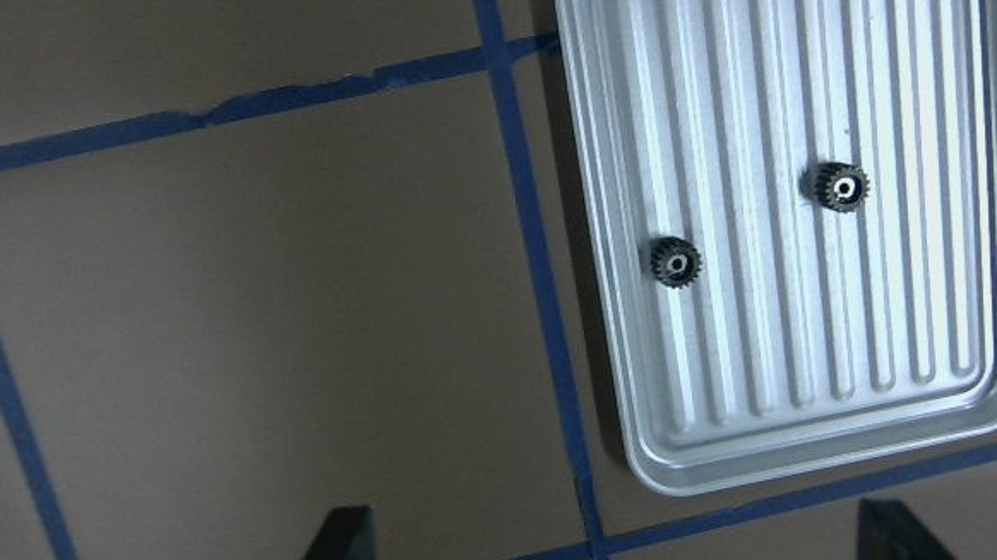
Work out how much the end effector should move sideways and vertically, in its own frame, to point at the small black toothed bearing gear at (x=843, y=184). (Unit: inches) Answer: right: 4.7 inches, then up: 2.3 inches
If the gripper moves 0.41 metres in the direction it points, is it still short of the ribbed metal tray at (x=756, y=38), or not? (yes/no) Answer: no
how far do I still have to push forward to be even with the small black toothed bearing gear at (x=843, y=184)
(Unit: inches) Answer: 8.2 inches
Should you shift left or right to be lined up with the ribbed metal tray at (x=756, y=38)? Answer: right
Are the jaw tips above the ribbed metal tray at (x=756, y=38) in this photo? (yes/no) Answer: no
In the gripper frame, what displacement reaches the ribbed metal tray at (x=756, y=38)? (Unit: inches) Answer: right: 3.0 inches, then up: 4.8 inches, then forward: 7.9 inches
